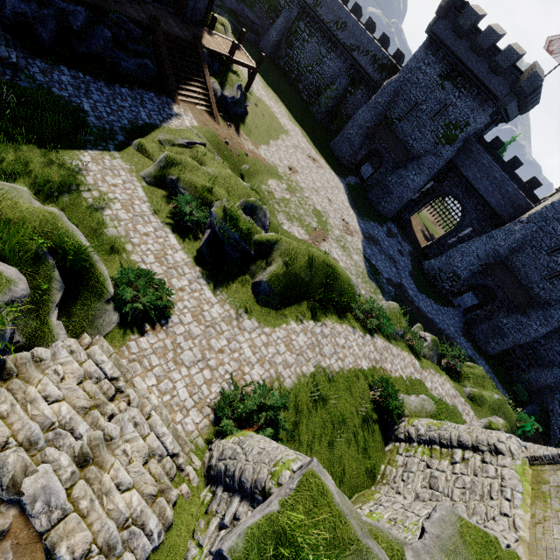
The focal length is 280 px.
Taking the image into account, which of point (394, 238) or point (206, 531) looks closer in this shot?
point (206, 531)

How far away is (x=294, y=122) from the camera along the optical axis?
3309 cm

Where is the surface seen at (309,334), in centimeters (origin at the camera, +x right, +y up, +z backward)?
(131, -245, -1255)

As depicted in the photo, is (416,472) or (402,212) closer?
(416,472)

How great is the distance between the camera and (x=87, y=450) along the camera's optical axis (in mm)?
5637

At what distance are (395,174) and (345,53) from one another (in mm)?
17701

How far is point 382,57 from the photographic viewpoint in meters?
32.8

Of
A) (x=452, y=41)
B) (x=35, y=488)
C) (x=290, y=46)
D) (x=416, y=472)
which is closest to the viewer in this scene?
(x=35, y=488)

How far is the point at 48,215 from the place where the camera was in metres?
7.26

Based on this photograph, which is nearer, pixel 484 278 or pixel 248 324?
pixel 248 324

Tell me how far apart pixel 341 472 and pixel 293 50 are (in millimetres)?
49687

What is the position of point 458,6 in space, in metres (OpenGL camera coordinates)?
(16.35, 24.98, -25.58)

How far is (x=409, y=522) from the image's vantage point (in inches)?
312

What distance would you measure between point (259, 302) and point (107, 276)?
582 cm

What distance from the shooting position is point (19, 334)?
6.17 meters

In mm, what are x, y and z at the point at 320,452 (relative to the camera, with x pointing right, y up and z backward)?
(1437, -6104, -9891)

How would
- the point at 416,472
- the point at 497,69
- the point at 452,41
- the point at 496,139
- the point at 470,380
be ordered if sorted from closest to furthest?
the point at 416,472, the point at 470,380, the point at 497,69, the point at 452,41, the point at 496,139

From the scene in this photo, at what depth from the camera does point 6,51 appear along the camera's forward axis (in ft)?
38.9

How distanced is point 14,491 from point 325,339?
10620mm

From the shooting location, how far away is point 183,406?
823cm

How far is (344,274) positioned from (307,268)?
3.15 meters

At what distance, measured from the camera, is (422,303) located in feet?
91.9

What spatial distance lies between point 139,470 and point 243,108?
2644 cm
